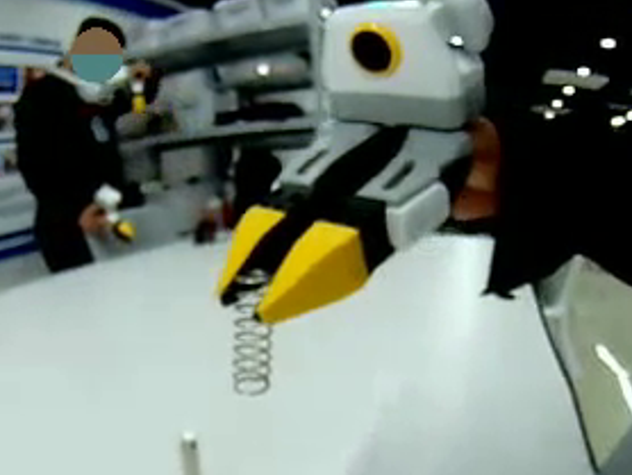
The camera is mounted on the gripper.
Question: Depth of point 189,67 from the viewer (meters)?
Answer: Seen from the camera, point 189,67 lies at a depth of 3.121 meters.

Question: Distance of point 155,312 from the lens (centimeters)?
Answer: Point 155,312 sits 75.7 centimeters from the camera.

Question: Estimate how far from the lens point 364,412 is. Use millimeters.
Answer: The distance between the lens and point 364,412 is 406 millimeters.

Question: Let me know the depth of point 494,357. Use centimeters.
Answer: Point 494,357 is at a depth of 53.0 centimeters.

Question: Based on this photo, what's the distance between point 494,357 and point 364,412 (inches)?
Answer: The actual distance between point 494,357 and point 364,412 is close to 8.3 inches.

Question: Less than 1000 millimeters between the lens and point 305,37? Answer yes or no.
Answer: no

